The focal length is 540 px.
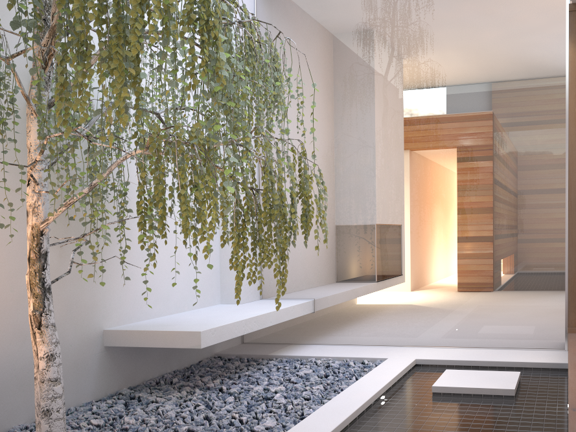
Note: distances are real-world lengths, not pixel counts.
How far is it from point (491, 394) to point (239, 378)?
1.78 meters

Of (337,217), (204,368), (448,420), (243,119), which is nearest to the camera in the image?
(243,119)

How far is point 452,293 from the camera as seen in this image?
13.5 feet

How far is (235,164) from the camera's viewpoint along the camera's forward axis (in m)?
2.50

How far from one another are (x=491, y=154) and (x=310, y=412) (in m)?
2.33

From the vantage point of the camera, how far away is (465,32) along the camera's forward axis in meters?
4.14

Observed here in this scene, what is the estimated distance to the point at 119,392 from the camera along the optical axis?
12.3 ft

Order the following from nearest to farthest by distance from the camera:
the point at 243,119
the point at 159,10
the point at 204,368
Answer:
the point at 159,10, the point at 243,119, the point at 204,368

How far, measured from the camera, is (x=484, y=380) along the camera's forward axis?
312 centimetres

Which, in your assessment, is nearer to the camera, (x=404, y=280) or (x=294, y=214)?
(x=294, y=214)

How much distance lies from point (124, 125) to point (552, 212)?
10.0 ft

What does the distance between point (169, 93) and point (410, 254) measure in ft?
9.11

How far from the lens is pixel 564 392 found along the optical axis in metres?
2.87

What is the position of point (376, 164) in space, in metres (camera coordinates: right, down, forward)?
(0.70, -0.43, 4.46)

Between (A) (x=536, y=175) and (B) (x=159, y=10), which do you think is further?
(A) (x=536, y=175)

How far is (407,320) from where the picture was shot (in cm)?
429

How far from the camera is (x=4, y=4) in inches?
132

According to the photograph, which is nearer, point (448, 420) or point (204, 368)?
point (448, 420)

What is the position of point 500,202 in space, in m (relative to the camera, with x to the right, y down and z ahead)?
(1.59, -0.12, 3.96)

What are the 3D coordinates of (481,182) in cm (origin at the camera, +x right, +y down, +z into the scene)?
(145, -28, 404)

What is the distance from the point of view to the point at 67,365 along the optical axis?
11.5 ft

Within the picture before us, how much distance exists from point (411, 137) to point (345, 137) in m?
0.56

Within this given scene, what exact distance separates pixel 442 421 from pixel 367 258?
6.50 feet
